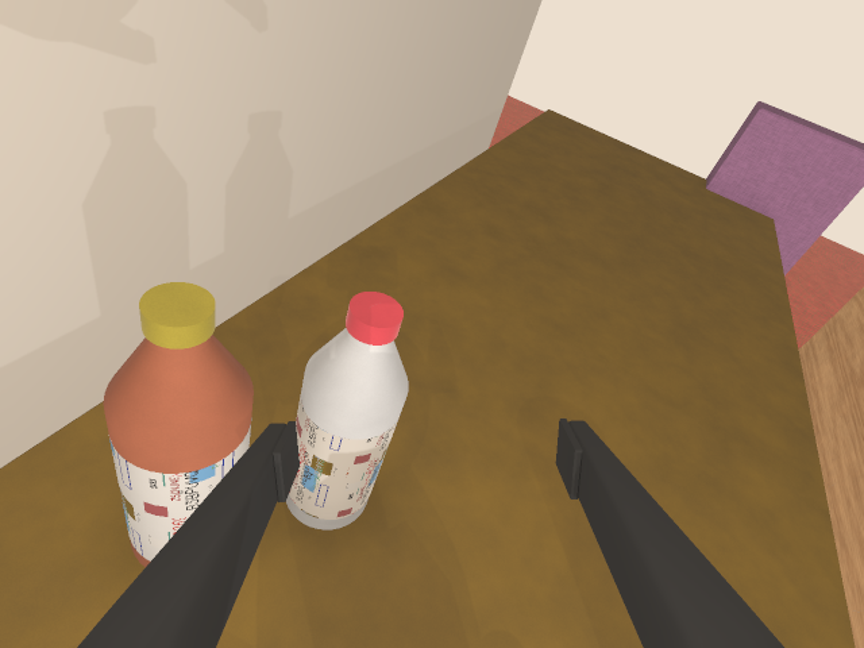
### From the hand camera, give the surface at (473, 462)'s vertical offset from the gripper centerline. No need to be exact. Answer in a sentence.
Viewed through the wrist-mounted camera, the surface at (473, 462) is displaced vertically from the gripper's boresight by 19 cm down.

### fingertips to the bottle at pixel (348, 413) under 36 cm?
yes

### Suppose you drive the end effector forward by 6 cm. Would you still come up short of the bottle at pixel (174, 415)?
yes

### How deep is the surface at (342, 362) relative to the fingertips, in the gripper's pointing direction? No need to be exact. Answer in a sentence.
The remaining forward travel before the fingers are even with the surface at (342, 362) is 15 cm.

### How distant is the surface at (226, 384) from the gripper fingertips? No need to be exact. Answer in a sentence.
Right now, the surface at (226, 384) is 15 cm from the gripper tips.

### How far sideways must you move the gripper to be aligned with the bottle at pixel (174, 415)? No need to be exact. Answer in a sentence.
The sideways correction needed to align the end effector with the bottle at pixel (174, 415) is 12 cm to the left.

